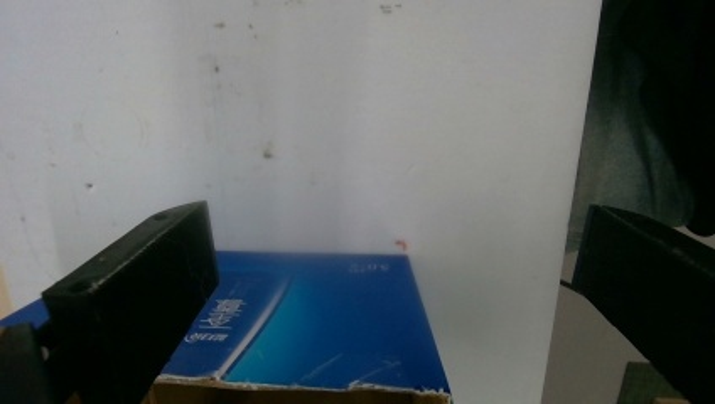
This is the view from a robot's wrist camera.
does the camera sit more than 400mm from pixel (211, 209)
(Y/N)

N

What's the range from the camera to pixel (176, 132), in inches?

11.6in

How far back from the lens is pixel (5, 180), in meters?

0.306m

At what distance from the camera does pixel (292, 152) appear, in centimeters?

29.9cm

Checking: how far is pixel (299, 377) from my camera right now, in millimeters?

170mm

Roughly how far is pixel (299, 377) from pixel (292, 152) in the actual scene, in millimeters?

180mm

